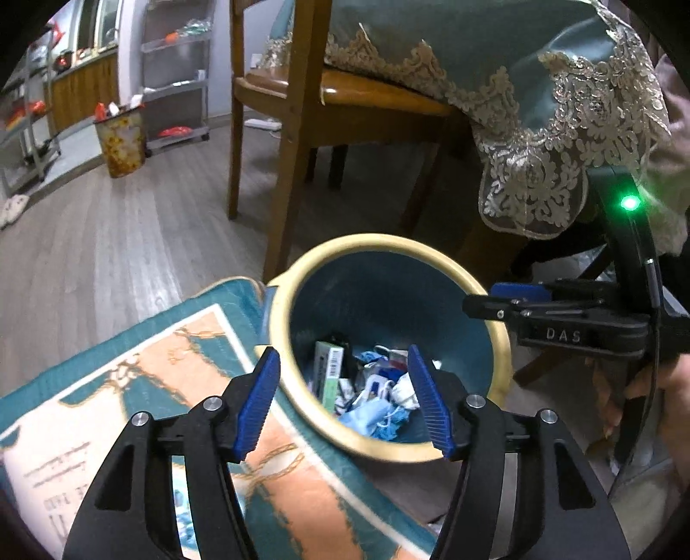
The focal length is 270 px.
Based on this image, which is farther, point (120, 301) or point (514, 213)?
point (120, 301)

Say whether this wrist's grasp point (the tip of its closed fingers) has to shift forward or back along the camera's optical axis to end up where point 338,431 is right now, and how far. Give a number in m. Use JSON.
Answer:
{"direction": "forward", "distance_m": 0.045}

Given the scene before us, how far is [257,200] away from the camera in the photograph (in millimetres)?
772

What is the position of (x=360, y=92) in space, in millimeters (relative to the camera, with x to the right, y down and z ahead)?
(20, -269, 302)

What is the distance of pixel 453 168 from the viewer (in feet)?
4.26

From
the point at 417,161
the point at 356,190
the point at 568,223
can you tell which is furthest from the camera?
the point at 417,161

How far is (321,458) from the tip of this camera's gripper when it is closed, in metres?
0.12

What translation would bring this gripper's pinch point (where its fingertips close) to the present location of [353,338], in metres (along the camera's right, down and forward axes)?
(0.013, 0.059, 0.321)

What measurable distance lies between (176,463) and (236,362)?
0.12 metres

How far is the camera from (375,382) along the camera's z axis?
0.37 m

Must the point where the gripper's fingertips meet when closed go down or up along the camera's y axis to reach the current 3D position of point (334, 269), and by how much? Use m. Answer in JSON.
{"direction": "up", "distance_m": 0.053}

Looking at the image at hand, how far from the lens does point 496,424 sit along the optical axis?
0.205ft

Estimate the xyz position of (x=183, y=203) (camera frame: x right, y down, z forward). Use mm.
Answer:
(-520, -258, 706)

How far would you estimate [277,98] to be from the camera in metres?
0.30

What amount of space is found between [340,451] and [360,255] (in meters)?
0.22

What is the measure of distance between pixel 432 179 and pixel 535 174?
0.30m

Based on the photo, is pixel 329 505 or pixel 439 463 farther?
pixel 439 463

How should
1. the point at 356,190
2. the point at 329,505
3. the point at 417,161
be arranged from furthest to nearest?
1. the point at 417,161
2. the point at 356,190
3. the point at 329,505

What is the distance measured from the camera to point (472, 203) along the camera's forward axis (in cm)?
105.3

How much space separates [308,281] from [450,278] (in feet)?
0.59

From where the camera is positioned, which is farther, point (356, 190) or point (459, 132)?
point (356, 190)

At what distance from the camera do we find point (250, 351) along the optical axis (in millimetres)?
230

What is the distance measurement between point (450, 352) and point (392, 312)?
11.0cm

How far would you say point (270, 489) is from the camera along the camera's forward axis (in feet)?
0.52

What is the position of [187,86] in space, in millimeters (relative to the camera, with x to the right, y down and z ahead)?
(-705, -878, 769)

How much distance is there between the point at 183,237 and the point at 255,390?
691mm

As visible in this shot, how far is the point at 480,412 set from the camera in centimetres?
6.9
